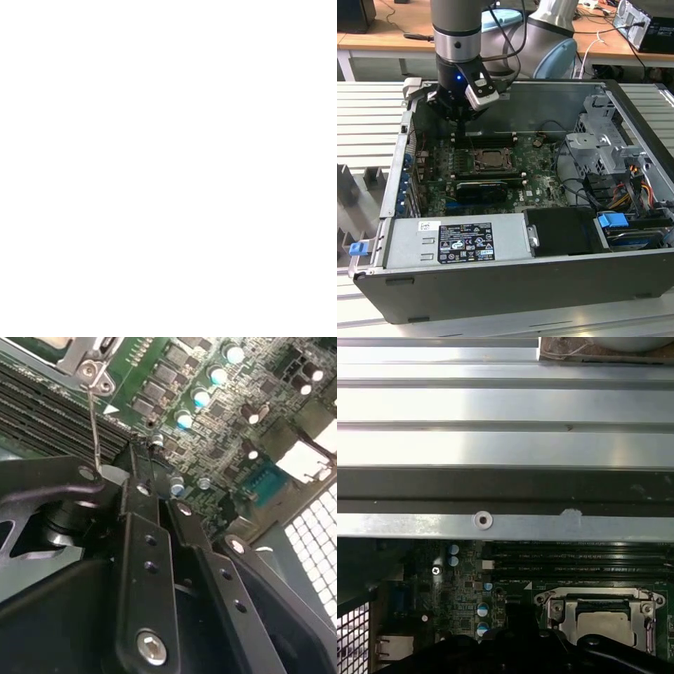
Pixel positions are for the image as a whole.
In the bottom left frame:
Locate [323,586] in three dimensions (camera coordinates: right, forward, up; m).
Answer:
(0.068, 0.180, -0.036)

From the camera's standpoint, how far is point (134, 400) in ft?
0.642

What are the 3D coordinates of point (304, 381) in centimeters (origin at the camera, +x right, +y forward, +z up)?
(6.7, 19.3, 6.2)

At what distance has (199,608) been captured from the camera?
9.0cm

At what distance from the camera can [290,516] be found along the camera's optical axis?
0.213m

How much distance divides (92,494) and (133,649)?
0.054 m

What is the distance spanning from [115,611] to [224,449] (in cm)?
16.9

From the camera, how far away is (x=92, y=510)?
107 millimetres

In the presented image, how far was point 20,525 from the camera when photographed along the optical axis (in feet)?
0.299

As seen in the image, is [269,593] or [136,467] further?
[136,467]

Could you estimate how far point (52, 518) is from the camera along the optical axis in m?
0.103

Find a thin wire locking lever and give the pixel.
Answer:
[96, 436]

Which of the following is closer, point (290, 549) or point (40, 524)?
point (40, 524)

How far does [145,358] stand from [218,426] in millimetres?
56

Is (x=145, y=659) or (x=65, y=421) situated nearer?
(x=145, y=659)

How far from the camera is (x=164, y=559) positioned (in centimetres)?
8.9

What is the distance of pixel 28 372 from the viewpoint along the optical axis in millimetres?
182

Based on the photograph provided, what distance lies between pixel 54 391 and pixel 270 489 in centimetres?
13.5
